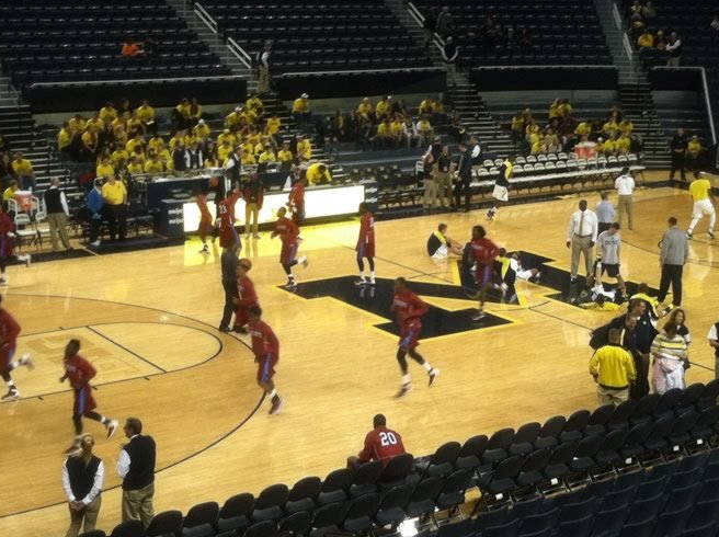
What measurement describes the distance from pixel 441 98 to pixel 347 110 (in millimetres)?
2868

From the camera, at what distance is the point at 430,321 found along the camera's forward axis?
19971 mm

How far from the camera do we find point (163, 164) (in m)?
28.4

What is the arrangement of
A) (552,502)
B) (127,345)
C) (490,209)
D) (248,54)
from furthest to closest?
(248,54)
(490,209)
(127,345)
(552,502)

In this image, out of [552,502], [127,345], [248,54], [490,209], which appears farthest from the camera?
[248,54]

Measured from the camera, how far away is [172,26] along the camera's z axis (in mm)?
34511

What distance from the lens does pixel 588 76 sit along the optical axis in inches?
1512

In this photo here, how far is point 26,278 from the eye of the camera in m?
22.8

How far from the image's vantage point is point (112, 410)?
16.0 metres

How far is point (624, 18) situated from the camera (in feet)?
136

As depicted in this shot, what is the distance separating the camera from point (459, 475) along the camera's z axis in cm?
1256

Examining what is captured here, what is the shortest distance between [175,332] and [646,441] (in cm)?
811

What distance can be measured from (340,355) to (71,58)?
16605mm

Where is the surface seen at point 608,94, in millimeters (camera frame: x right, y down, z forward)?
(7593, -5288, 38664)

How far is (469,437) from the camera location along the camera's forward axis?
15.2 meters

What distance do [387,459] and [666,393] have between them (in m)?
3.97

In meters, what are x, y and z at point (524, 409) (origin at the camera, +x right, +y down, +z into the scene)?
(2.09, 1.79, 16.14)

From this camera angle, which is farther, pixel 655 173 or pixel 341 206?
pixel 655 173

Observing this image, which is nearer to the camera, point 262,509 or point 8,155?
point 262,509

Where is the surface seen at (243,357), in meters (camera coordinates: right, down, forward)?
(-1.63, 1.26, 18.11)

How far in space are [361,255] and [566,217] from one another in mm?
8730

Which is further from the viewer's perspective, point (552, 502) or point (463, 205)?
point (463, 205)

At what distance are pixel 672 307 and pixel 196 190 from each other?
10531 millimetres
